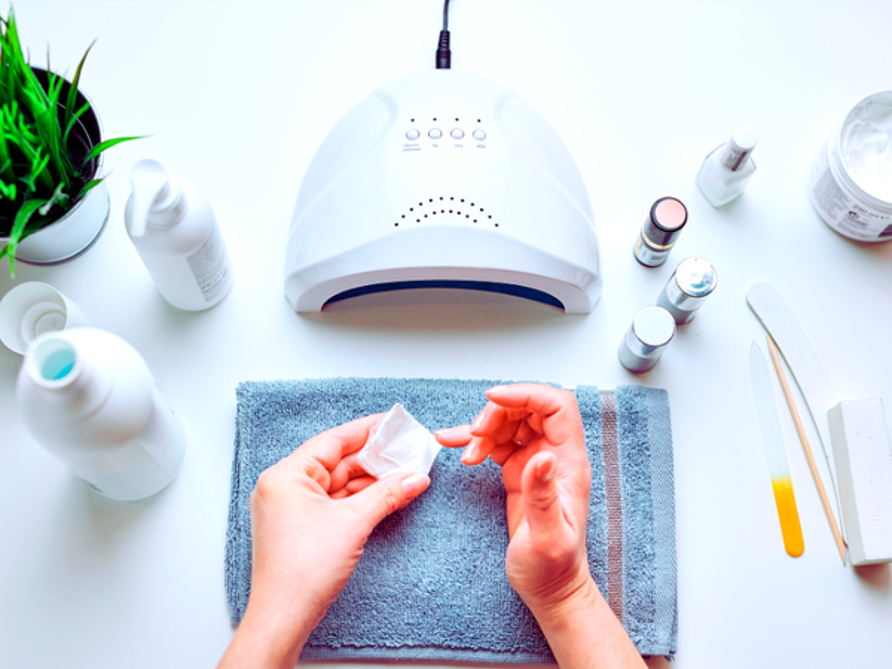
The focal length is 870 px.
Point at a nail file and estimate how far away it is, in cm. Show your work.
Location: (800, 367)
Edge pixels: (761, 281), (842, 528)
Span in pixels = √((842 - 761)² + (528 - 281)²) = 260 px
Actual span ≈ 18.4 cm
Depth = focal length · actual span / span in pixels = 870 · 18.4 / 260 = 61.6 cm
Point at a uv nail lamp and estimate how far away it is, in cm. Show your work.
Location: (443, 201)
Edge pixels: (298, 201), (589, 204)
Span in pixels = √((589 - 298)² + (204 - 201)²) = 291 px
Actual span ≈ 19.4 cm
Depth = focal length · actual span / span in pixels = 870 · 19.4 / 291 = 58.0 cm
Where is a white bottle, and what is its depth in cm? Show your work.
Location: (100, 412)
Edge pixels: (36, 339), (165, 485)
Span in pixels = √((165 - 36)² + (485 - 339)²) = 195 px
Actual span ≈ 10.8 cm
Depth = focal length · actual span / span in pixels = 870 · 10.8 / 195 = 48.2 cm
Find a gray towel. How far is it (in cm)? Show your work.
Location: (467, 525)
Edge pixels: (231, 507), (672, 538)
Span in pixels = √((672 - 231)² + (538 - 507)²) = 442 px
Actual span ≈ 29.5 cm
Depth = focal length · actual span / span in pixels = 870 · 29.5 / 442 = 58.1 cm
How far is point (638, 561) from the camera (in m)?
0.58
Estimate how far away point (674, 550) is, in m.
0.58
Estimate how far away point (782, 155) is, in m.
0.66
